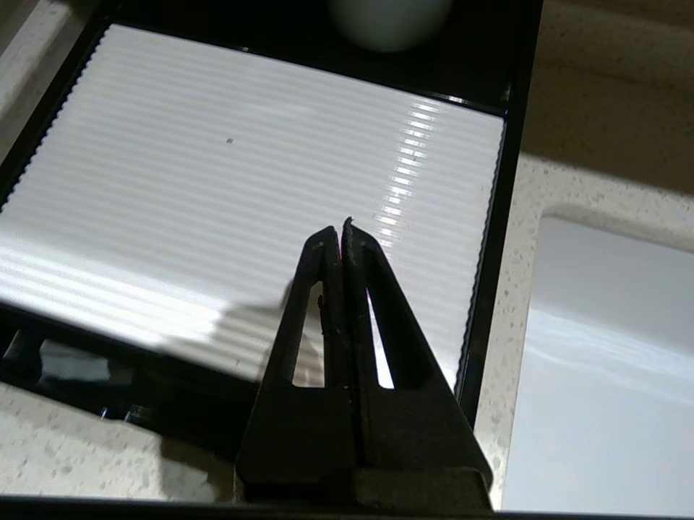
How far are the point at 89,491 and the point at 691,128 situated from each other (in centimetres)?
39.4

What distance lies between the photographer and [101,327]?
0.174 metres

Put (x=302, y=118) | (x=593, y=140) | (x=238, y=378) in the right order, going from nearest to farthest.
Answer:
1. (x=238, y=378)
2. (x=302, y=118)
3. (x=593, y=140)

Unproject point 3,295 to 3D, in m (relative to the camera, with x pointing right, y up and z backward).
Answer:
(-0.136, -0.014, -0.173)

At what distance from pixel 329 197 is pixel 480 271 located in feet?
0.222

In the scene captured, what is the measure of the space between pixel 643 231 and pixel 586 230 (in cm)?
2.9

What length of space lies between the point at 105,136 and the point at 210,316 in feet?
0.319

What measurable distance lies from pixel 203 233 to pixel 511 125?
14.3 cm

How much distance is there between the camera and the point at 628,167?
0.297m

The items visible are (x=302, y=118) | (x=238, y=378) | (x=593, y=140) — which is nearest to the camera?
(x=238, y=378)

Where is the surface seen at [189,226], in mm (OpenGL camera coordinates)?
(-65, 14, -191)

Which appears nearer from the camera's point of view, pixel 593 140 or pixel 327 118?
pixel 327 118

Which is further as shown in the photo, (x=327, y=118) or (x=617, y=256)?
(x=617, y=256)

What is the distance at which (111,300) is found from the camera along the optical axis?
0.584 feet

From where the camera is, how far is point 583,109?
30.9 cm

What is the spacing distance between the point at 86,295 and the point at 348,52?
0.532ft

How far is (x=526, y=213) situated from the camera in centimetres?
28.2

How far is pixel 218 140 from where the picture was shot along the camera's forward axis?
20.4cm

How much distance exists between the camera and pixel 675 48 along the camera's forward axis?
31.3 cm

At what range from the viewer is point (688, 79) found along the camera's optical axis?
31.5 centimetres

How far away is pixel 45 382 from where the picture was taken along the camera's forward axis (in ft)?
0.598

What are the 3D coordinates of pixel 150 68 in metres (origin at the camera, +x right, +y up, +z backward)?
(-0.093, 0.090, -0.216)

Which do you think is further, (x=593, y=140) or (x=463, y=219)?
(x=593, y=140)
